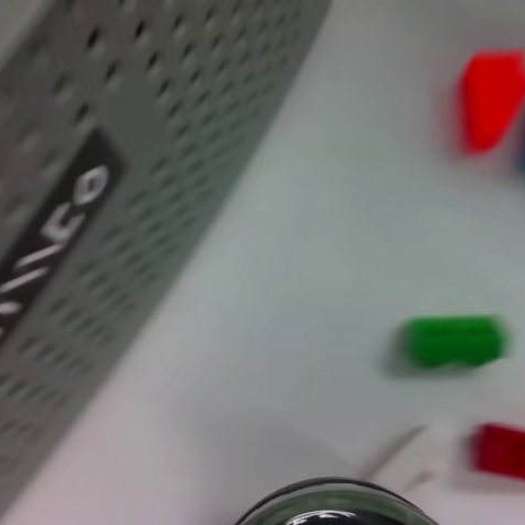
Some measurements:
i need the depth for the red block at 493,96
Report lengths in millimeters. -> 259 mm
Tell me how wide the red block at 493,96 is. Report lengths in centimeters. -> 2.7 cm
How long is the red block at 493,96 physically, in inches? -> 1.5 in
